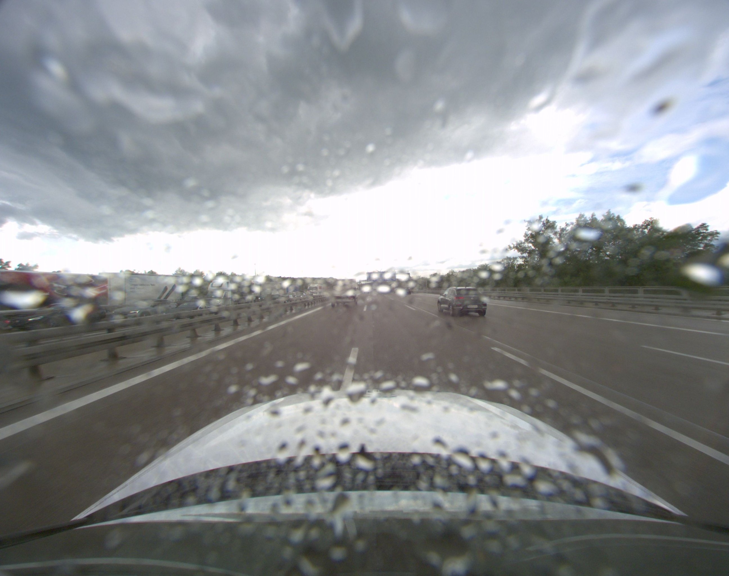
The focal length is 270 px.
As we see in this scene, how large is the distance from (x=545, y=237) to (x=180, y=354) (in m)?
48.0

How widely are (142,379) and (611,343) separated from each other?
10.4 meters

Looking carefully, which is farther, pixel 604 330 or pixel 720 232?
pixel 720 232

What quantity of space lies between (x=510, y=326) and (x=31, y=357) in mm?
12076

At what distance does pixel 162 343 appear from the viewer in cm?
721

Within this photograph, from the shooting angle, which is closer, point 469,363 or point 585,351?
point 469,363

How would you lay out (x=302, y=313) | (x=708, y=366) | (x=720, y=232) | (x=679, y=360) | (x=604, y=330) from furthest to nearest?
(x=720, y=232) → (x=302, y=313) → (x=604, y=330) → (x=679, y=360) → (x=708, y=366)

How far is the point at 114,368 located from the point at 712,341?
45.7ft

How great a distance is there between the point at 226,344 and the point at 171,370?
226 centimetres

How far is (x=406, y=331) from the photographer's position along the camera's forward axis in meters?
9.45

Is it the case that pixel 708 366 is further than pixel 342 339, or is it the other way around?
pixel 342 339

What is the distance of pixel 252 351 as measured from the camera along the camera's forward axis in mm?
6809

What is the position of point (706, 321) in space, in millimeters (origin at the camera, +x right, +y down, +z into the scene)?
(13524, 1370, 10933)

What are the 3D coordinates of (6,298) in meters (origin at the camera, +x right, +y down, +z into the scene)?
(-23.45, 0.79, 17.59)

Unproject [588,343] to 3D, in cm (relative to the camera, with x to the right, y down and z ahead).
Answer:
(559, 145, 696)

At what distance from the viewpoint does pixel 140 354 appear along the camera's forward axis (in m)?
6.31

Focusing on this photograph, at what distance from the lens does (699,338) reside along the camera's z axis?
297 inches

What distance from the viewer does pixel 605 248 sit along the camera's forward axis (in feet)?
151

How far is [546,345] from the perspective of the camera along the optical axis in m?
6.80

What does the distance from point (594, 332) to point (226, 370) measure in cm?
1045

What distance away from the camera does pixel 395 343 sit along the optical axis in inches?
291

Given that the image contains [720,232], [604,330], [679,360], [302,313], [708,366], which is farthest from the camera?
[720,232]

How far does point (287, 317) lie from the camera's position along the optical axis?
14.7 m
